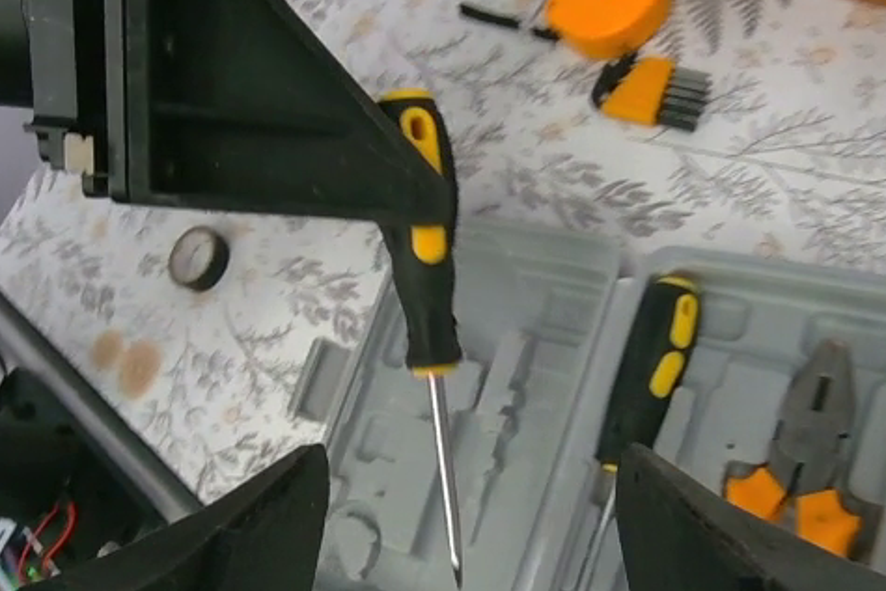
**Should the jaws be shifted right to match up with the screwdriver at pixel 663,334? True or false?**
True.

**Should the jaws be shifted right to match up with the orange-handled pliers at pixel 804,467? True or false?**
True.

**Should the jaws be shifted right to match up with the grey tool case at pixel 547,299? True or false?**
True.

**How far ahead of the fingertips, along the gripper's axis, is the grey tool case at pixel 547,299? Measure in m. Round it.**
About 0.17m, forward only.

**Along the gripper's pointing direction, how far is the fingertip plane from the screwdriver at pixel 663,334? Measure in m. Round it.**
About 0.12m.

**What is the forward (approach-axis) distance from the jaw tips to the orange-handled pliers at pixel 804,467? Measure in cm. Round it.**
Around 6cm to go.

